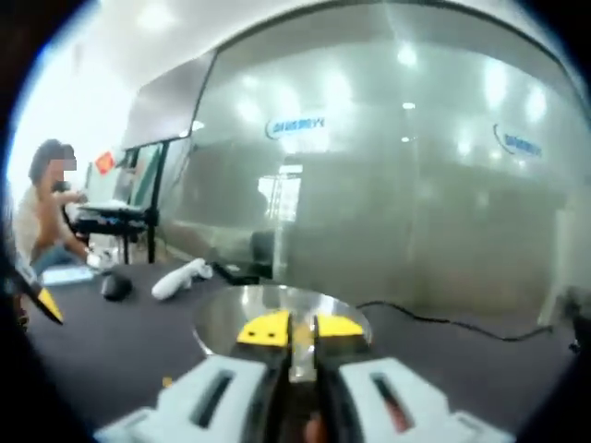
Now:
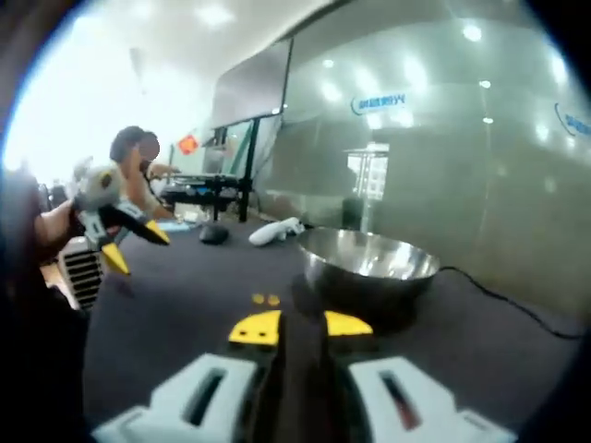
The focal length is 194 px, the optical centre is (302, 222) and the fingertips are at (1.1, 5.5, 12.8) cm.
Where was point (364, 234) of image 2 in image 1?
[276, 286]
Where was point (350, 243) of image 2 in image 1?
[259, 306]
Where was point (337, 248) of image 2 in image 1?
[244, 314]
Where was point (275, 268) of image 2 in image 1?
[184, 329]
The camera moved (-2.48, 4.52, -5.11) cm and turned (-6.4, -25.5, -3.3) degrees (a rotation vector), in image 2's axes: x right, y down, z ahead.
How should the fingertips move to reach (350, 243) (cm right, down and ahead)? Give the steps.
Same point in image 1: (259, 306)
Lens distortion: too large to triangulate
Depth by eye ≈ 33.1 cm
Right of the camera = (x - centre x) · depth / focal length = (350 - 302) · 33.1 / 194 = 8.2 cm
Down from the camera = (y - centre y) · depth / focal length = (243 - 222) · 33.1 / 194 = 3.6 cm
From the fingertips = (right, down, depth) - fingertips = (8.2, 3.6, 33.1) - (1.1, 5.5, 12.8) = (7.1, -1.9, 20.3) cm
Between the fingers? no
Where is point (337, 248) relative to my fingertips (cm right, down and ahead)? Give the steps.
Same point in image 1: (244, 314)
Lens distortion: too large to triangulate
Depth by eye ≈ 32.1 cm
Right of the camera = (x - centre x) · depth / focal length = (337 - 302) · 32.1 / 194 = 5.8 cm
Down from the camera = (y - centre y) · depth / focal length = (248 - 222) · 32.1 / 194 = 4.3 cm
From the fingertips = (right, down, depth) - fingertips = (5.8, 4.3, 32.1) - (1.1, 5.5, 12.8) = (4.7, -1.2, 19.3) cm
Between the fingers? no
